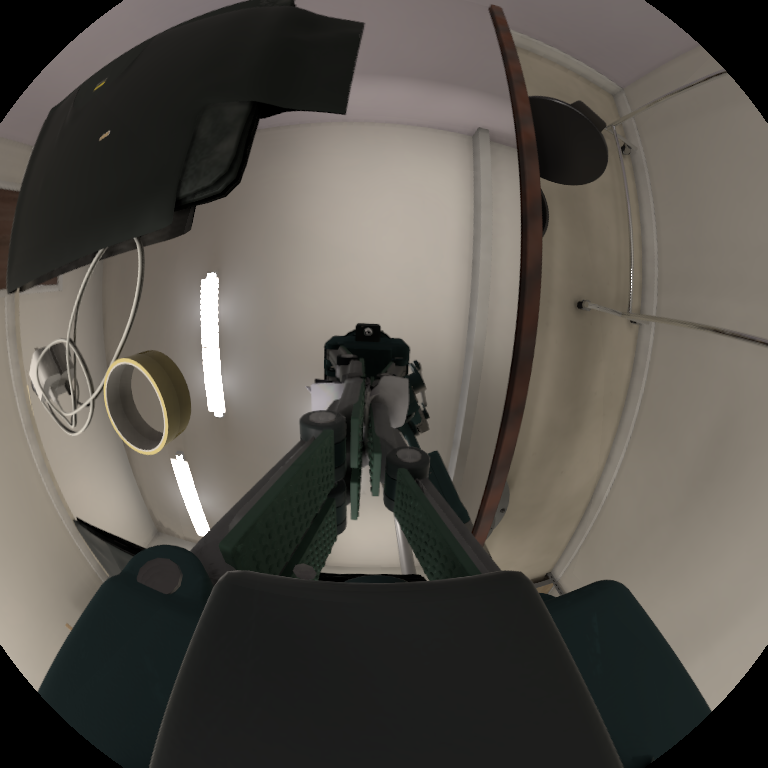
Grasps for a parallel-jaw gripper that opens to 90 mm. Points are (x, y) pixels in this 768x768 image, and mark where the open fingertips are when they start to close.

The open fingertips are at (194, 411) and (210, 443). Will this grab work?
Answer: No

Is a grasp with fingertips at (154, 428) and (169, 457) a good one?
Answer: Yes

